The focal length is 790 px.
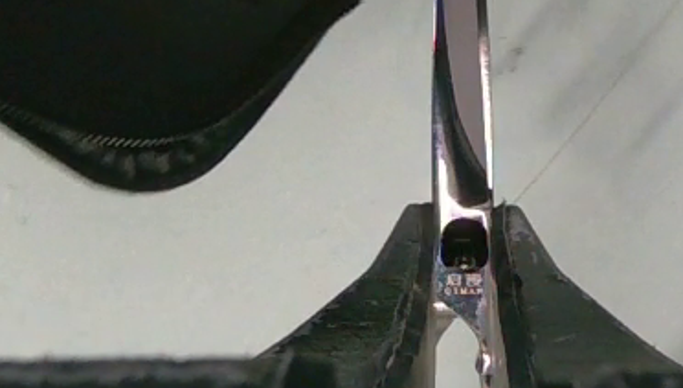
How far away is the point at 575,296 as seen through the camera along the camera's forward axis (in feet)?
0.311

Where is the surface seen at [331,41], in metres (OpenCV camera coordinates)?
(-0.002, -0.042, 0.220)

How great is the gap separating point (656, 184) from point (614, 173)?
0.015 m

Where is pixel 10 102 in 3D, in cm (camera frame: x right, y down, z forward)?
(-8.5, -2.5, 22.1)

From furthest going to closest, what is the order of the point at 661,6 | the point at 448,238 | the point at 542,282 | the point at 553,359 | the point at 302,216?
the point at 302,216 → the point at 661,6 → the point at 448,238 → the point at 542,282 → the point at 553,359

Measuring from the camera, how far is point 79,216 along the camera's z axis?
247 mm

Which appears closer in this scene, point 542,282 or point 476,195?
point 542,282

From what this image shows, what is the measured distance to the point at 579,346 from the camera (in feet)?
0.258

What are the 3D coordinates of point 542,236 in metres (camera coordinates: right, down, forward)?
(0.065, 0.014, 0.250)

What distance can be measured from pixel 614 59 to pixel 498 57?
35 millimetres

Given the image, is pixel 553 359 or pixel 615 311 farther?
pixel 615 311

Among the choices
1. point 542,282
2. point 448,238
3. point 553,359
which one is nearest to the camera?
point 553,359

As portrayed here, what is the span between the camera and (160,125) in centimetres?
22.2

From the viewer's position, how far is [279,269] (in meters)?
0.256

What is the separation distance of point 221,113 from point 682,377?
0.642ft

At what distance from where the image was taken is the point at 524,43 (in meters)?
0.219

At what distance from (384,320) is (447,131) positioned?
0.151 ft

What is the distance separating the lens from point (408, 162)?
9.37 inches

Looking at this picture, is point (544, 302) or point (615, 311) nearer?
point (544, 302)

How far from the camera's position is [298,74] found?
0.225m

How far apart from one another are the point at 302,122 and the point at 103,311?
0.293 feet

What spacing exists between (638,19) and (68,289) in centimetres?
19.0

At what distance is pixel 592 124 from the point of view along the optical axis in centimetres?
23.1
